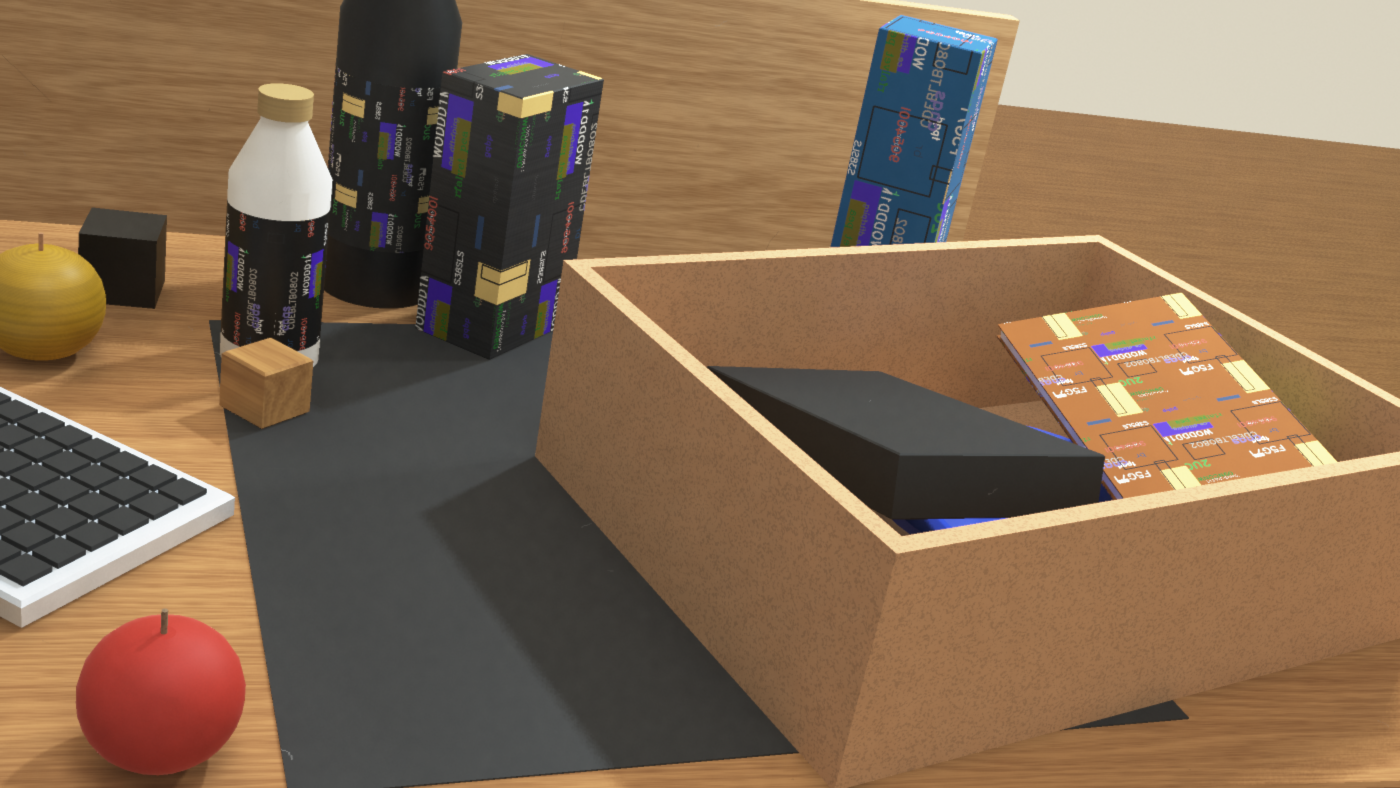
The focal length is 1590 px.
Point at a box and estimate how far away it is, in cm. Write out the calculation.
Location: (913, 134)
Opposite edges: (857, 129), (967, 156)
Size in pixels = sqrt((967 - 857)^2 + (156 - 129)^2) = 113 px
Real size ≈ 8.0 cm
Depth = focal length * real size / size in pixels = 1590 * 8.0 / 113 = 112.6 cm
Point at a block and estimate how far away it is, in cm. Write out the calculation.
Location: (265, 382)
Opposite edges: (220, 381), (311, 385)
Size in pixels = sqrt((311 - 220)^2 + (385 - 381)^2) = 91 px
Real size ≈ 4.9 cm
Depth = focal length * real size / size in pixels = 1590 * 4.9 / 91 = 85.6 cm
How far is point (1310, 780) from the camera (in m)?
0.749
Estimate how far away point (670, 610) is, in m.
0.783
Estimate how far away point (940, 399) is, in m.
0.840
